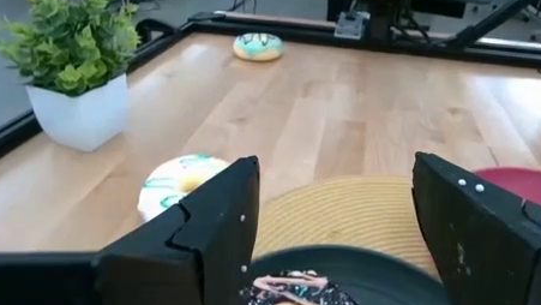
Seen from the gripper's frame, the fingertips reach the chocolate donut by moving 11 millimeters to the left, 132 millimeters down and 81 millimeters forward.
